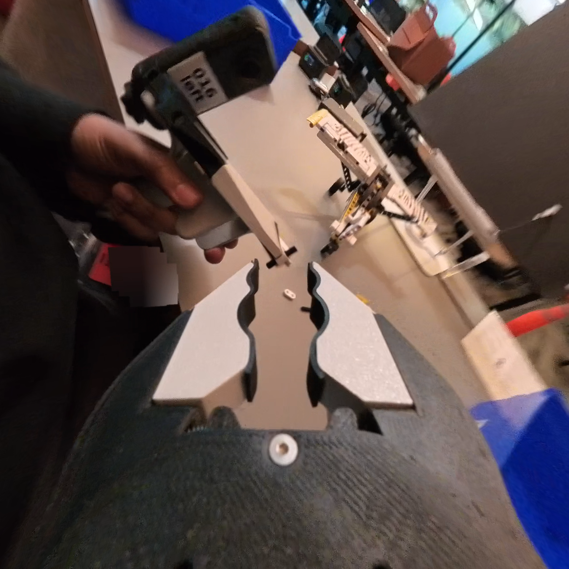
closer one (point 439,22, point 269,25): point 269,25
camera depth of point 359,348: 3.1 inches
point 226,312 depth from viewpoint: 3.6 inches
